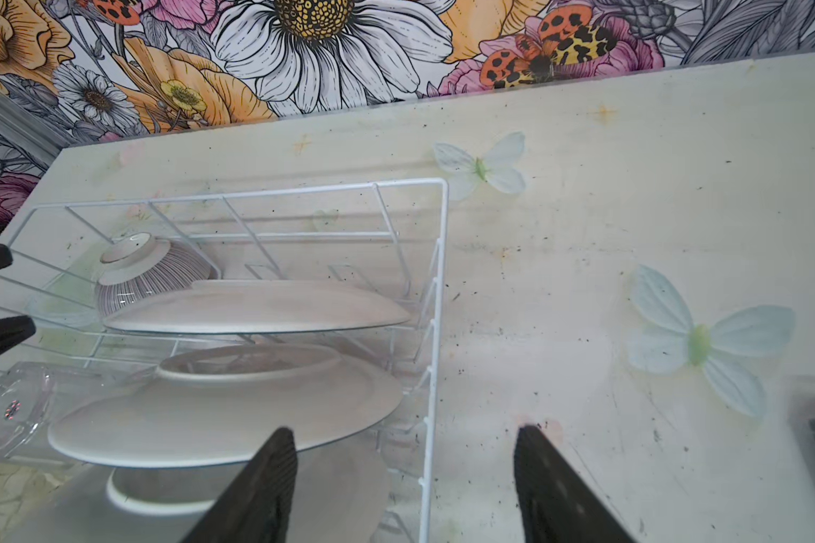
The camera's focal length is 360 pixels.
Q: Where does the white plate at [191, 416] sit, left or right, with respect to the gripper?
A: My answer: left.
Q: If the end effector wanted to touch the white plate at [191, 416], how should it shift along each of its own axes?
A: Go 3.9 inches to the left, 2.2 inches down and 2.2 inches forward.
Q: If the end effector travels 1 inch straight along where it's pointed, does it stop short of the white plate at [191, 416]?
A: Yes
